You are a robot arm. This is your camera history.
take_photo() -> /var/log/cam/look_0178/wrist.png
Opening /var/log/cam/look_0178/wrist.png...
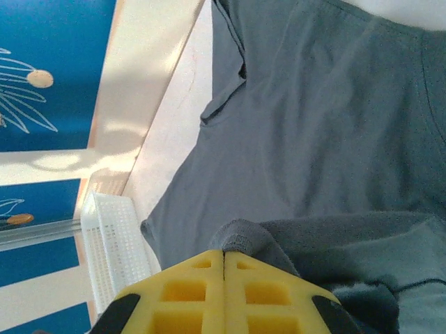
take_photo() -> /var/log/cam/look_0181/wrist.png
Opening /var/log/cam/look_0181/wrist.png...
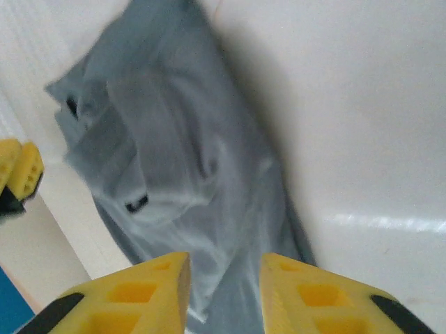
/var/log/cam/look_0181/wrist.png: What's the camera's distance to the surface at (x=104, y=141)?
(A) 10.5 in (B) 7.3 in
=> (B) 7.3 in
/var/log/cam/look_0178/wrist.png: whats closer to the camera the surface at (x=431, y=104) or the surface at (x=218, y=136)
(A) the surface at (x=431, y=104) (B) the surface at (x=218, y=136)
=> (A) the surface at (x=431, y=104)
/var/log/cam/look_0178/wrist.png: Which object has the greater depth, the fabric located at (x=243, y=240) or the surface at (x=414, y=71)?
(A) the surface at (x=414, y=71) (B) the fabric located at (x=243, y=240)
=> (A) the surface at (x=414, y=71)
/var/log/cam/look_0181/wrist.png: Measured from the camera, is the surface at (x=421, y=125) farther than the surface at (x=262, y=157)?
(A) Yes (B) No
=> (B) No
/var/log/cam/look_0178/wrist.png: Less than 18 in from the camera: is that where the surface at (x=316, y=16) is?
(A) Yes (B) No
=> (A) Yes
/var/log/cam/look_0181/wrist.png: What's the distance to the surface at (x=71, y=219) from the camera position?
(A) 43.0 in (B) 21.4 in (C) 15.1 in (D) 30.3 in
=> (B) 21.4 in
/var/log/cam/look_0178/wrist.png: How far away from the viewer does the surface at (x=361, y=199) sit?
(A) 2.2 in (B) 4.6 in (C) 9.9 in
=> (C) 9.9 in
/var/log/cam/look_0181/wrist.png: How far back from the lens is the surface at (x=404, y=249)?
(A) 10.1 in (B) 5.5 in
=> (B) 5.5 in
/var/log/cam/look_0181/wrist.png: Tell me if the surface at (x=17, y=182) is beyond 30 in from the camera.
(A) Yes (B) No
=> (B) No
